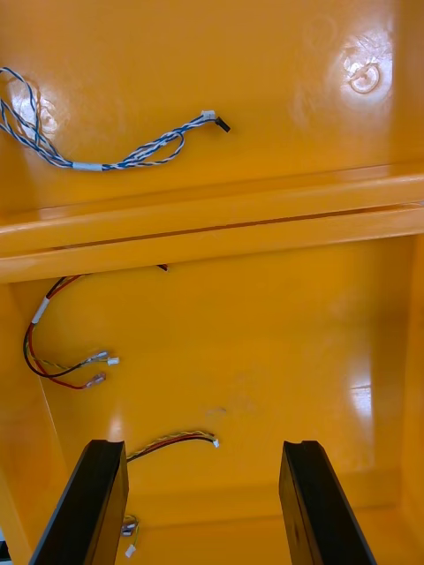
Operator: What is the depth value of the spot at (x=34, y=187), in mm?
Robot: around 240 mm
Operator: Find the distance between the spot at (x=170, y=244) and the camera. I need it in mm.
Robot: around 187 mm
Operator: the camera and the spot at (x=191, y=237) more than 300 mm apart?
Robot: no
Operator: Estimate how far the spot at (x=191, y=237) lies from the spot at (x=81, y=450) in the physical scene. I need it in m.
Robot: around 0.228 m
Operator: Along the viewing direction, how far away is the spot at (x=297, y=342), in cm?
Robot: around 27.7 cm
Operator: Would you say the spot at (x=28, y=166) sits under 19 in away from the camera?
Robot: yes
